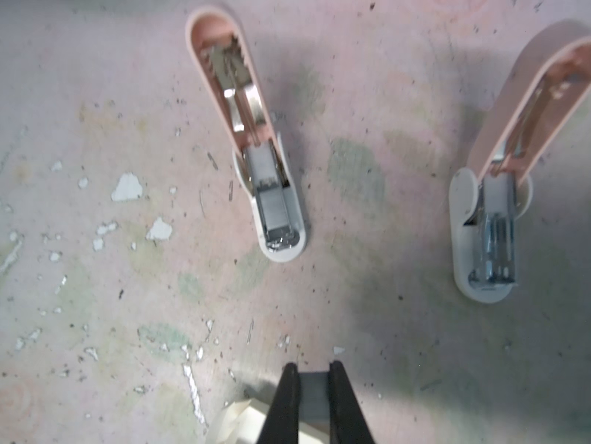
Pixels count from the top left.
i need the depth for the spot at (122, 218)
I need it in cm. 16.7 cm
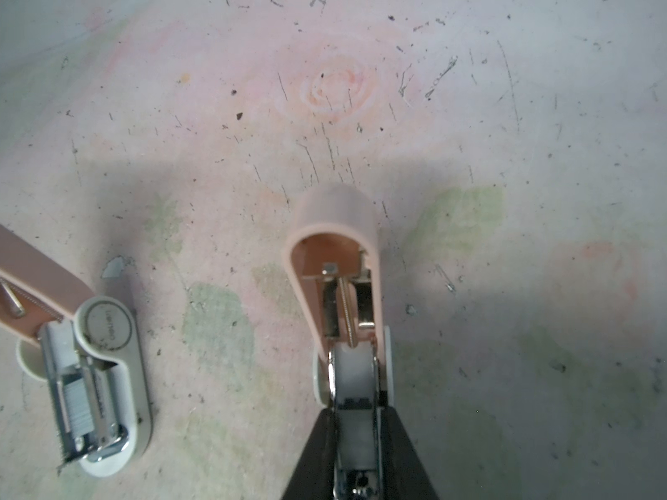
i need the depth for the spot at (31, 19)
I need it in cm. 20.6 cm
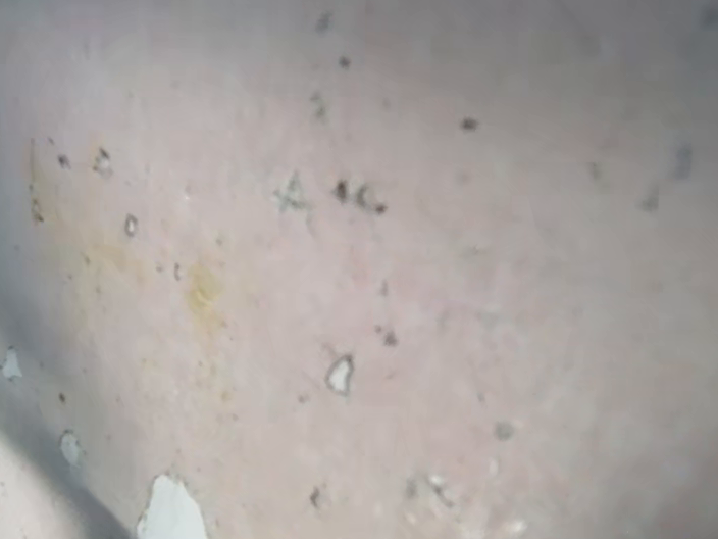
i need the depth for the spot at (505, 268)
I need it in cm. 7.1 cm
